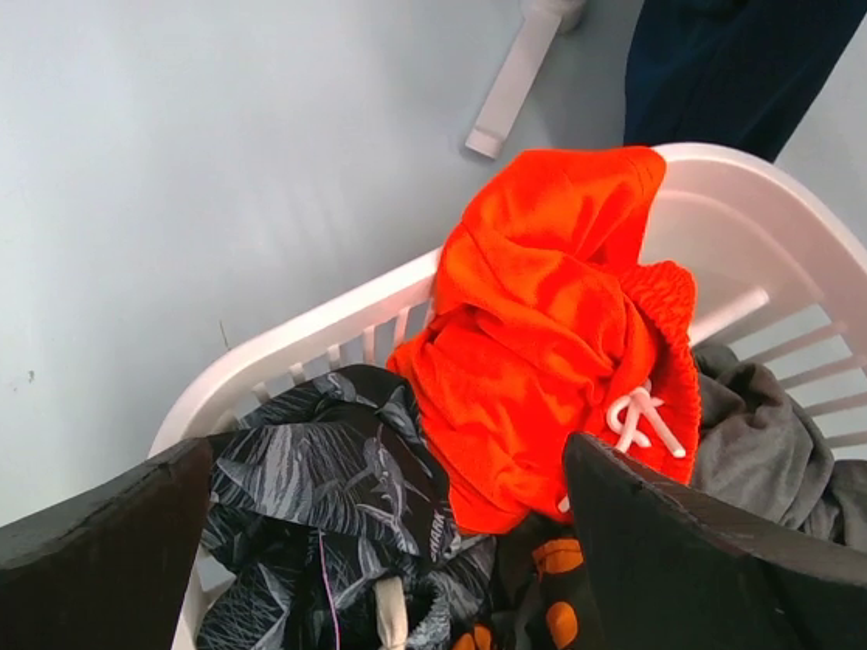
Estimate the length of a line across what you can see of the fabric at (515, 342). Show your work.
Real size ≈ 17.2 cm
Opposite edges: (396, 371), (693, 300)
Apparent size = √((693 - 396)² + (371 - 300)²) = 305 px
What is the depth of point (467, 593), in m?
0.352
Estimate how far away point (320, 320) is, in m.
0.294
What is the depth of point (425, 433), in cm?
34.2
